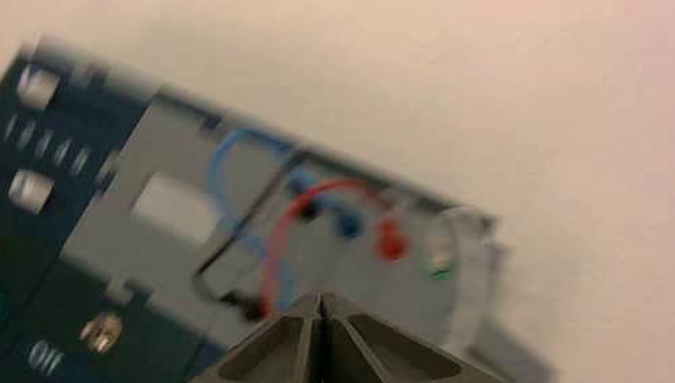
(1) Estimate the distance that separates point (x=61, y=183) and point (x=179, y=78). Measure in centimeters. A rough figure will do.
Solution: 15
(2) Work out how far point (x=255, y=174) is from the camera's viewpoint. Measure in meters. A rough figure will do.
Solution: 0.29
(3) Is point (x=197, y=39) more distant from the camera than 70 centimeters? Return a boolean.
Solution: false
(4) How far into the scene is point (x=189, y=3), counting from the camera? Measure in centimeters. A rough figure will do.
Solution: 45
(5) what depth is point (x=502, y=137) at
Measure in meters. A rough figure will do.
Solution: 0.37
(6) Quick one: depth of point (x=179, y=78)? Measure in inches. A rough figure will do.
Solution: 17
